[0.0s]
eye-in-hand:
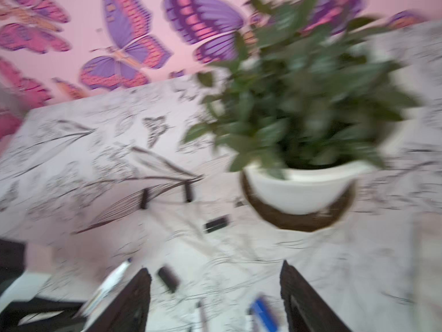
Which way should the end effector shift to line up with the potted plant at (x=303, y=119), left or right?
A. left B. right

B

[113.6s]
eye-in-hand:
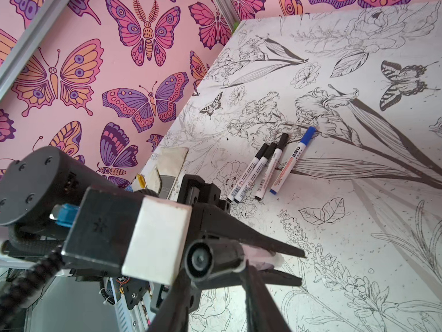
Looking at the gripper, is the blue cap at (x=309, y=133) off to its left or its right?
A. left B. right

B

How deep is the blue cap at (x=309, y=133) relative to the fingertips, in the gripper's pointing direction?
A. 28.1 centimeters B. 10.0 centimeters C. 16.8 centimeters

A

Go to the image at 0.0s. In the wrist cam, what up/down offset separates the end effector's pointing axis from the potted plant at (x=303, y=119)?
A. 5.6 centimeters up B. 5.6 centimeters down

A

